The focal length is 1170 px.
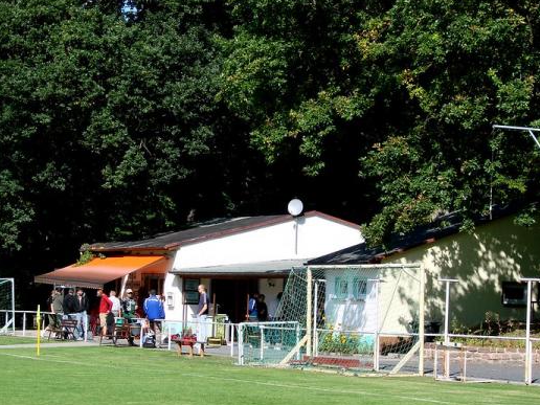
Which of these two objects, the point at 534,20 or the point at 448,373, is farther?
the point at 534,20

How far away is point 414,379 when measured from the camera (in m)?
25.5

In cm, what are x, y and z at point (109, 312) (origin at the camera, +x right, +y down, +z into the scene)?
(-510, 349, 3711)

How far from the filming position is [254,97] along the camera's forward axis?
131 feet

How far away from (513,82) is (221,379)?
12912 mm

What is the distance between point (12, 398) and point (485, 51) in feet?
60.2

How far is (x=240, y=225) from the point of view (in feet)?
149

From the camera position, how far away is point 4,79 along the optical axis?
1918 inches

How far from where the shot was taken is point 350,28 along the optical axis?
37458 mm

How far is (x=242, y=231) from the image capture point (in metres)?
43.8

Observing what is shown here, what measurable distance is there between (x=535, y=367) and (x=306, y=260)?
1382cm

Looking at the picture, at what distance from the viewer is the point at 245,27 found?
135 ft

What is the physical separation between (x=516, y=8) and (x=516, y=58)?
1616mm

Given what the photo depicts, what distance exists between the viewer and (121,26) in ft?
163

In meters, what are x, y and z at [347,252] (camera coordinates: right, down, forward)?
(2.65, 1.70, 39.66)

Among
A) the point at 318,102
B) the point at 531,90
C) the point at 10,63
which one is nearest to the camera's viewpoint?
the point at 531,90

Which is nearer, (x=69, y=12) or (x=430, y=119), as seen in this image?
(x=430, y=119)

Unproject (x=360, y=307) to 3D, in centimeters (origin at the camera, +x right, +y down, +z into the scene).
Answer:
(262, 303, 3387)

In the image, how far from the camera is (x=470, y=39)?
31602 mm

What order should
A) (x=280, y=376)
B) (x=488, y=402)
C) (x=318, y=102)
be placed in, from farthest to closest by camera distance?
(x=318, y=102)
(x=280, y=376)
(x=488, y=402)

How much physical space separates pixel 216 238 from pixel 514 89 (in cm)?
1539

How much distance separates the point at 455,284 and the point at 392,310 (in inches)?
96.0

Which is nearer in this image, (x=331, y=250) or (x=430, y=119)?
(x=430, y=119)
